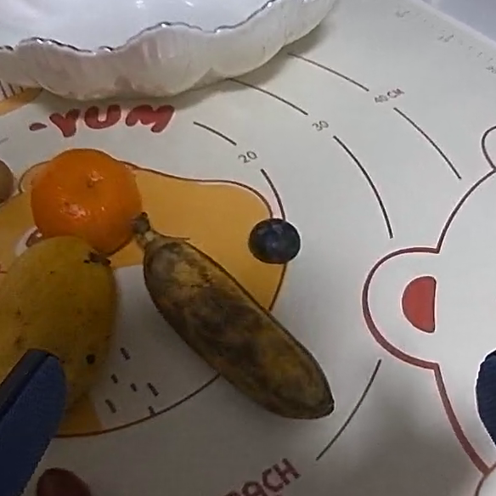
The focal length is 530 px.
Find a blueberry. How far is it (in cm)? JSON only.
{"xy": [274, 239], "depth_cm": 22.3}
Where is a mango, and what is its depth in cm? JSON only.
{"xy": [47, 318], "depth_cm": 16.5}
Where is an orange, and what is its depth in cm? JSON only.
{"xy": [86, 200], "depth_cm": 20.5}
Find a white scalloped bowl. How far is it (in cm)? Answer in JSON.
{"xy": [127, 60], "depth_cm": 24.5}
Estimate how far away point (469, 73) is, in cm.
34.8
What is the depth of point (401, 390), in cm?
18.6
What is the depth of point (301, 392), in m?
0.165
